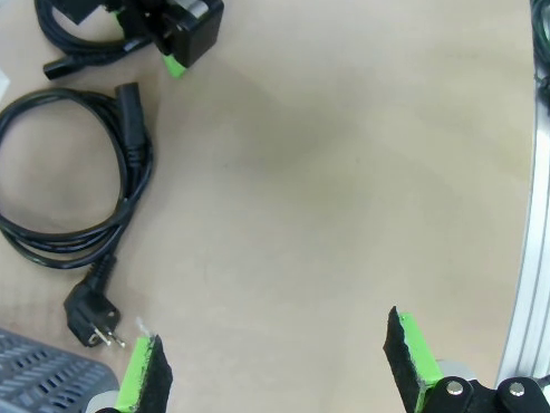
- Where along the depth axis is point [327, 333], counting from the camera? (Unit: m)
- roughly 0.288 m
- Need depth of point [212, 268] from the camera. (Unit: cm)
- roughly 29.0 cm
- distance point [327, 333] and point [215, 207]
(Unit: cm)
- roughly 12.4 cm
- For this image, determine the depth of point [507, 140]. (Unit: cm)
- roughly 30.6 cm
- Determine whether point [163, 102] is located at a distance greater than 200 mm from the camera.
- yes
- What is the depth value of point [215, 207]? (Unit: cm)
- roughly 29.4 cm
